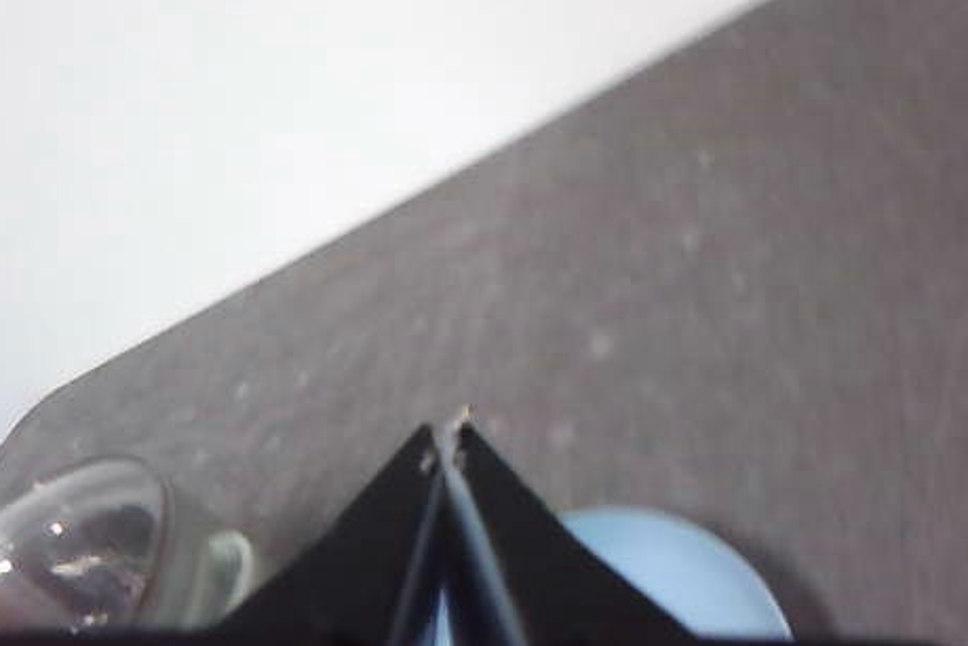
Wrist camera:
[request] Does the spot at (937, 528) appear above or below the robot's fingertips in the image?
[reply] Below.
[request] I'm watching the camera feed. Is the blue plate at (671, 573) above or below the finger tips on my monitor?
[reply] Below.
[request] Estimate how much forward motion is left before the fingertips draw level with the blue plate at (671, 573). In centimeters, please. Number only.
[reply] 19.9
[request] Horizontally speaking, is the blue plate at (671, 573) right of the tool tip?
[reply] Yep.
